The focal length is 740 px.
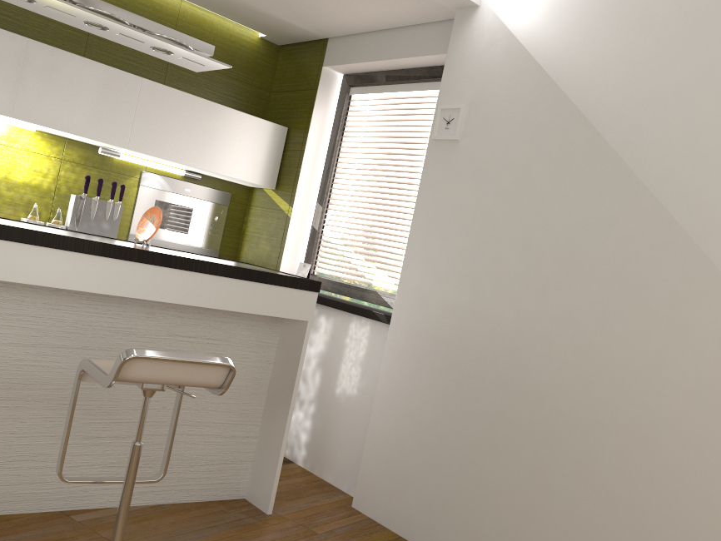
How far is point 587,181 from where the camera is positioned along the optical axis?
311cm

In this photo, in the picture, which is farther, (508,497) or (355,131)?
(355,131)

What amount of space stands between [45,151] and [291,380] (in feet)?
6.99

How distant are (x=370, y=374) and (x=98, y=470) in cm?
151

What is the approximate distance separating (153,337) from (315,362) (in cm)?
140

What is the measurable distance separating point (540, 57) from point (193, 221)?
2651mm

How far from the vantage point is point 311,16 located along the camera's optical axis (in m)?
4.47

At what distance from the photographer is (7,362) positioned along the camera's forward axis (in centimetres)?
287

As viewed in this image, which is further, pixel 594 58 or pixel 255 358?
pixel 255 358

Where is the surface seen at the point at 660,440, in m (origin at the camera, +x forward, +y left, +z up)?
(2.71, -1.11, -0.63)

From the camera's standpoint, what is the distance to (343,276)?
4.69m

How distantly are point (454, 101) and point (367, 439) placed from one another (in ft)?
5.93

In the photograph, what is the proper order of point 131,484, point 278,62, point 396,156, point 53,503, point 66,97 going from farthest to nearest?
1. point 396,156
2. point 278,62
3. point 66,97
4. point 53,503
5. point 131,484

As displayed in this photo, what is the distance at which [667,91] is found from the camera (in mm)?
2897

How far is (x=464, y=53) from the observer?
12.3 ft

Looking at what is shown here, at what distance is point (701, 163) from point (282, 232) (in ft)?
9.28

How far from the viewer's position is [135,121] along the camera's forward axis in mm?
4357

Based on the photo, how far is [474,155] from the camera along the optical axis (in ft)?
11.8

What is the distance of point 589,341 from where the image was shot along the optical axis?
2989 millimetres

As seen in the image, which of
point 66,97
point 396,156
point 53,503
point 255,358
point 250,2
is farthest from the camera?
point 396,156

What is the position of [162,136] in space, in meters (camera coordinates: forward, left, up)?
(4.48, 1.19, 0.81)

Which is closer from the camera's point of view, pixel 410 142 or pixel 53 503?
pixel 53 503

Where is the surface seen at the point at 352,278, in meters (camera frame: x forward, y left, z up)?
(4.63, 0.05, -0.05)
